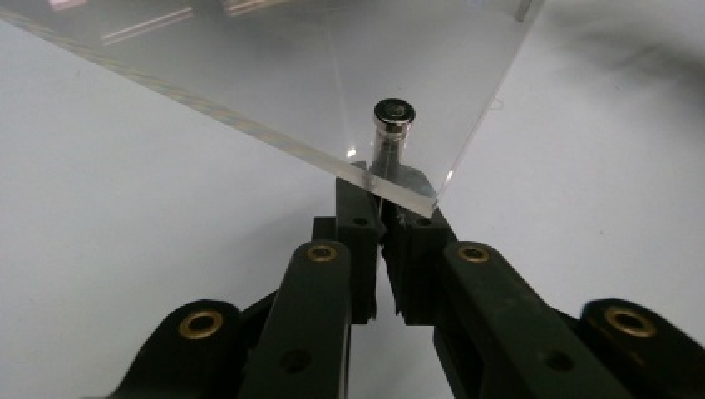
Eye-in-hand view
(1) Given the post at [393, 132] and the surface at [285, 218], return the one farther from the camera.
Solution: The surface at [285, 218].
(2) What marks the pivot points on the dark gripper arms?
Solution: They have round, brass-coloured rings set into the dark surface.
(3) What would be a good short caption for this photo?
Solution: Robot gripper at a clear sheet's corner
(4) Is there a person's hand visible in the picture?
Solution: No, none is visible.
